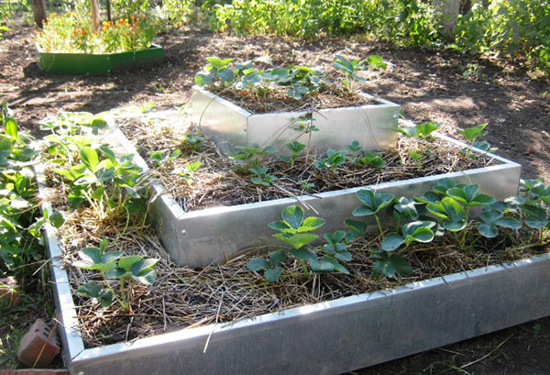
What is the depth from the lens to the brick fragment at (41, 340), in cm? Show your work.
Edges: (54, 327), (28, 366)
Real size across the view ≈ 18.4 cm
Apparent size = √((54 - 28)² + (366 - 327)²) = 47 px
Focal length ≈ 550 px
Distance = focal length · real size / apparent size = 550 · 18.4 / 47 = 215.3 cm
